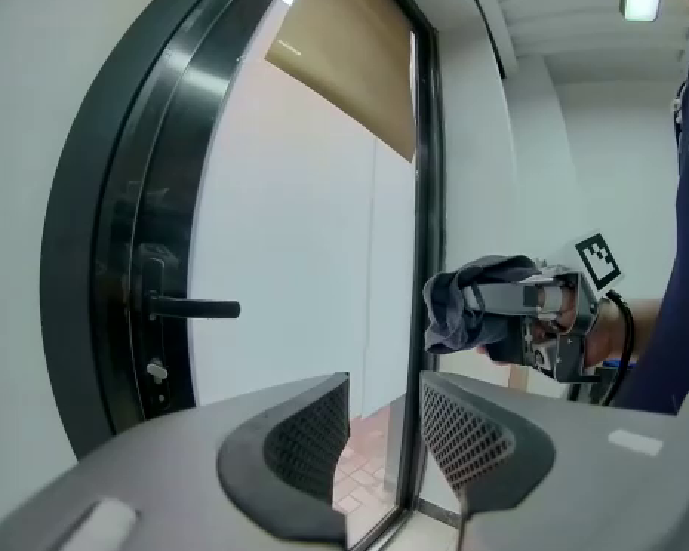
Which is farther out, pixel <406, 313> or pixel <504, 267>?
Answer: Pixel <406, 313>.
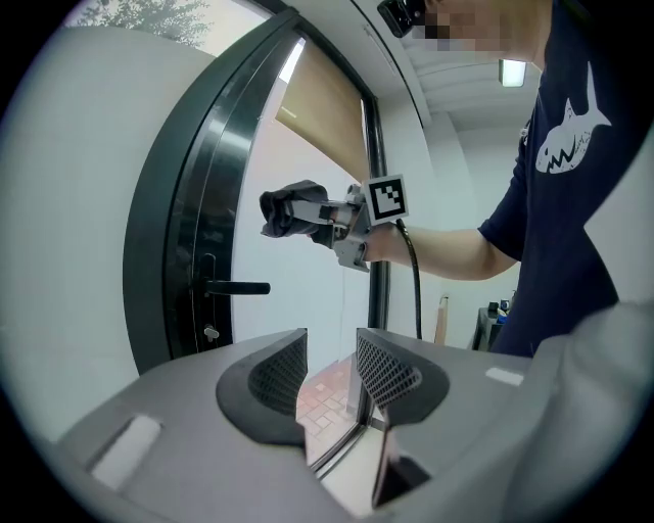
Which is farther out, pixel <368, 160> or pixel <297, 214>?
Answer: Pixel <368, 160>.
